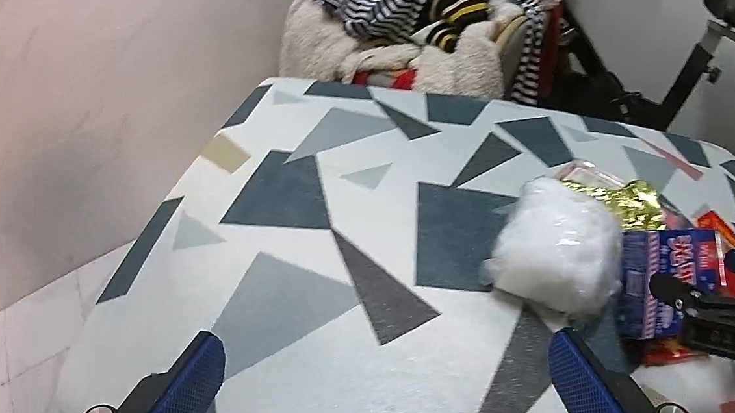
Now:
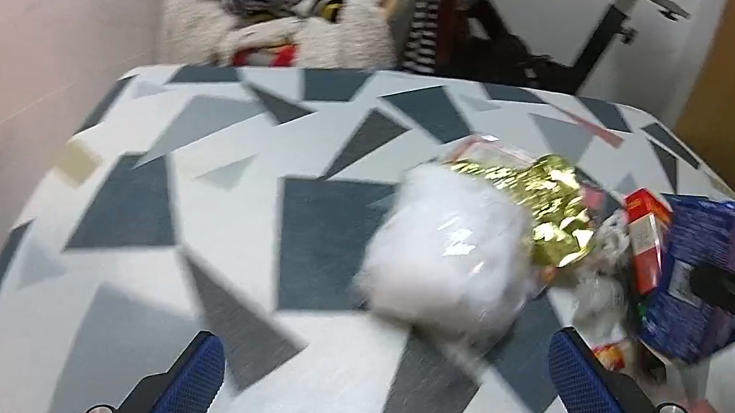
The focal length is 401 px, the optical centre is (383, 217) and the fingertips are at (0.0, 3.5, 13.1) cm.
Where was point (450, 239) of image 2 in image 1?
[561, 235]
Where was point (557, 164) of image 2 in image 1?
[644, 188]
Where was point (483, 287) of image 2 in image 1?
[584, 276]
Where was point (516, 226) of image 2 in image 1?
[611, 231]
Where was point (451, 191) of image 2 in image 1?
[561, 200]
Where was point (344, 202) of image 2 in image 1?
[469, 208]
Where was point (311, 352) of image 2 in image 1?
[442, 319]
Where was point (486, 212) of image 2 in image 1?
[588, 218]
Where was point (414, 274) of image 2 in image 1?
[531, 262]
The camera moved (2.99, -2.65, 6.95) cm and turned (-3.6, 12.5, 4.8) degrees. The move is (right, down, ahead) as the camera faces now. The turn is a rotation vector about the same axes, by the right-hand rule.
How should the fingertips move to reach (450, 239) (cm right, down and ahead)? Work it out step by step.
Same point in image 1: (561, 235)
Lens distortion: small
Corrected for the turn = (561, 235) rotated by (3.6, -12.5, -4.8) degrees = (464, 199)
Parallax in y = 199 - 239 = -40 px
Pixels from centre = 199 - 217 = -18 px
Depth = (focal length * move down - pixels from centre * move ahead) / parallax = (401 * (-2.65) - (-18) * 6.95) / (-40) = (-1062.65 - (-125.1)) / (-40) = -937.55 / (-40) = 23.4 cm
Right of the camera = (x - centre x) * depth / focal length = (450 - 383) * 23.4 / 401 = 3.9 cm
Down from the camera = (y - centre y) * depth / focal length = (239 - 217) * 23.4 / 401 = 1.3 cm
From the fingertips = (right, down, depth) - fingertips = (3.9, 1.3, 23.4) - (0.0, 3.5, 13.1) = (3.9, -2.2, 10.3) cm
Would the fingertips close on that exact spot? no
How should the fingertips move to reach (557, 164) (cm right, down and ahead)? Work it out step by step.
Same point in image 1: (644, 188)
Lens distortion: too large to triangulate
Depth by eye ≈ 32.8 cm
Right of the camera ≈ 15.4 cm
Down from the camera ≈ -4.7 cm
From the fingertips = (right, down, depth) - fingertips = (15.4, -4.7, 32.8) - (0.0, 3.5, 13.1) = (15.4, -8.2, 19.7) cm
Would the fingertips close on that exact spot? no
